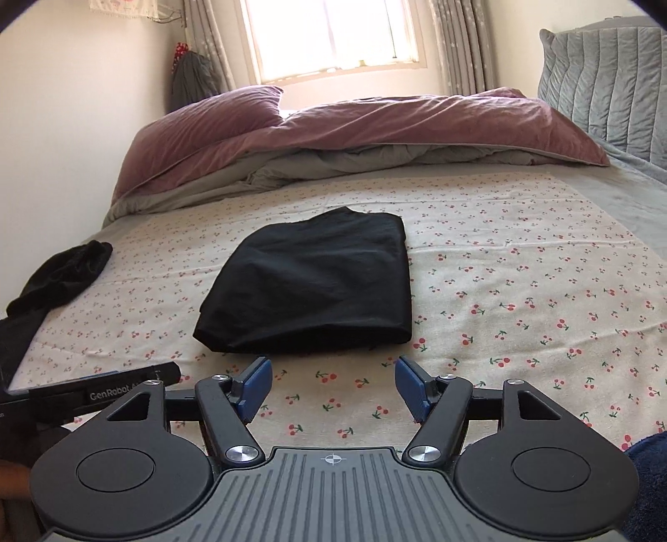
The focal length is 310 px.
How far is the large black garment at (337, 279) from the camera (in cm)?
32.1
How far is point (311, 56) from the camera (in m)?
1.965
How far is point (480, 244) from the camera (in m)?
0.375
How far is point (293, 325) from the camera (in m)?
0.262
